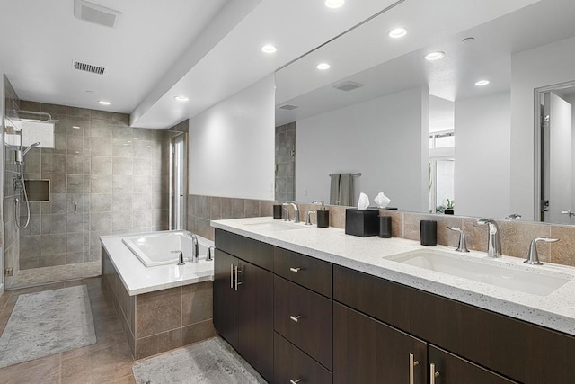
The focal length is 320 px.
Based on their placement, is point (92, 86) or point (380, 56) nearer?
point (380, 56)

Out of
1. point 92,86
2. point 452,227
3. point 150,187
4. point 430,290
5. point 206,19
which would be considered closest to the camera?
point 430,290

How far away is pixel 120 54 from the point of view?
2.93 metres

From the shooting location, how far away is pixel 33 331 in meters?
2.61

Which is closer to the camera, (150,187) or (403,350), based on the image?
(403,350)

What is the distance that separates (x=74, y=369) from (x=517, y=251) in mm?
2654

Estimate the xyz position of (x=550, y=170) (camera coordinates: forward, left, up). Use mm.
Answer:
(1251, -1036, 85)

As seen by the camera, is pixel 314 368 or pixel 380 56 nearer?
pixel 314 368

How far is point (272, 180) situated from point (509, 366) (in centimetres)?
226

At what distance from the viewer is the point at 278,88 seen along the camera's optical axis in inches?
107

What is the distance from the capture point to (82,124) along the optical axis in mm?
4695

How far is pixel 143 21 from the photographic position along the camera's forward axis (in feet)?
7.72

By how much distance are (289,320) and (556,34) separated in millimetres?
1655

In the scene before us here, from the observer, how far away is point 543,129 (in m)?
1.27

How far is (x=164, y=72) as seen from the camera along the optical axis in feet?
11.0

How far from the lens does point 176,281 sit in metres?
2.32

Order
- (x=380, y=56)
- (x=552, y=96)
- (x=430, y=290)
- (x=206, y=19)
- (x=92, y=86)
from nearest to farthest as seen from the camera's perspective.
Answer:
(x=430, y=290) → (x=552, y=96) → (x=380, y=56) → (x=206, y=19) → (x=92, y=86)

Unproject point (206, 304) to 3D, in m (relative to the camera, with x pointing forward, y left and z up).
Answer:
(2.48, 0.64, -0.88)

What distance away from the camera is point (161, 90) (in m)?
3.56

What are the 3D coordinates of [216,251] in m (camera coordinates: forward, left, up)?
(2.42, 0.54, -0.45)

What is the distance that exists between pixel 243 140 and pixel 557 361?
2.94 m

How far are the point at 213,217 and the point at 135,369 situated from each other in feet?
6.46

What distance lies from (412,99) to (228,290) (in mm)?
1706
